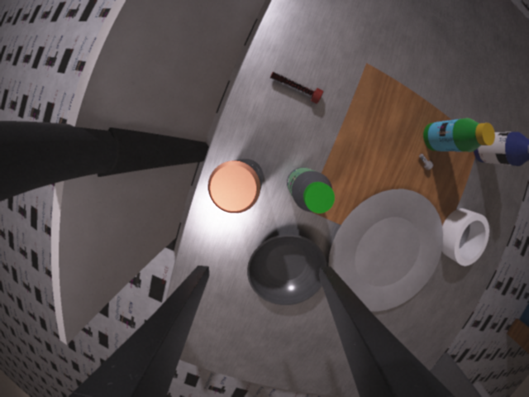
how far sideways is the bolt at [299, 87] from the tool tip
[1] 5.0 cm left
[2] 5.0 cm right
Answer: [2] 5.0 cm right
How far ahead, along the approach direction, is the bolt at [299, 87] from the gripper fingers?
[1] 6.7 cm
[2] 21.5 cm
[3] 38.4 cm
[4] 12.0 cm
Answer: [2] 21.5 cm
Compute the depth of the plate at [388, 248] in camera coordinates.
[1] 38.1 cm
[2] 10.4 cm
[3] 19.9 cm
Answer: [1] 38.1 cm
Which is the closer one to the gripper tips, the bowl at [286, 270] or the bottle at [458, 136]?
[1] the bowl
[2] the bottle
Answer: [1] the bowl
How long is a straight line from the fingertips to the can?
[1] 10.9 cm
[2] 17.5 cm
Answer: [1] 10.9 cm
